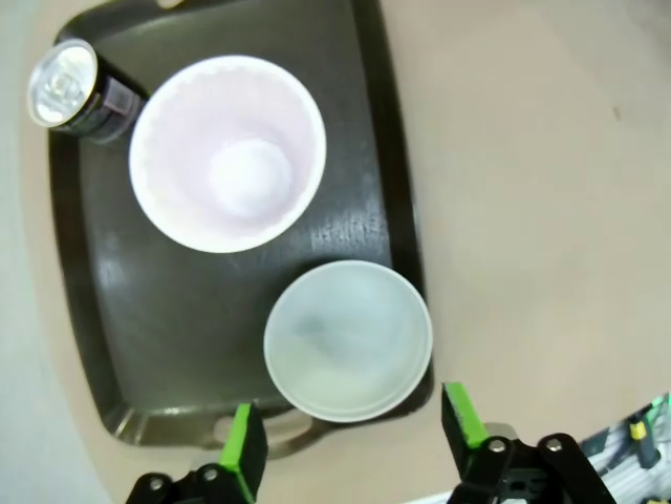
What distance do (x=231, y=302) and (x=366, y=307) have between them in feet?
0.35

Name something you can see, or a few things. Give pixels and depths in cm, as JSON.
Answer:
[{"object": "bowl", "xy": [349, 340], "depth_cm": 30.1}, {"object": "dark can", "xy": [79, 88], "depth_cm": 15.4}, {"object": "cup", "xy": [228, 152], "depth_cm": 27.5}]

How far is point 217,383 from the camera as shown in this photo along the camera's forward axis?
304 millimetres

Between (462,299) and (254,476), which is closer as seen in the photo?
(254,476)

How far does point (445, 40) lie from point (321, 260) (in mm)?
225

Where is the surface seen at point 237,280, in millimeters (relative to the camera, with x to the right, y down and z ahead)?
(-71, 16, 295)

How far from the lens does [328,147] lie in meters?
0.29

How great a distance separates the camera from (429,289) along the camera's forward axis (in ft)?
1.03

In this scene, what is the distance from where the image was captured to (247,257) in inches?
11.56

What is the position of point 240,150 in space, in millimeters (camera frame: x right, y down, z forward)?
(-66, -83, 276)

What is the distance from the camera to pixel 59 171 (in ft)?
0.84

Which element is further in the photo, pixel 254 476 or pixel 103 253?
pixel 103 253

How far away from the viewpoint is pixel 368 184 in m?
0.30

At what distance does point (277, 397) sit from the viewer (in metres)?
0.31

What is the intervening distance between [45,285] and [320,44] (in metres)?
0.32

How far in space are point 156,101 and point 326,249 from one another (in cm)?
17.4

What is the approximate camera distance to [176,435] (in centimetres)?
29.1

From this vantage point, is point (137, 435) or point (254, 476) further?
point (137, 435)
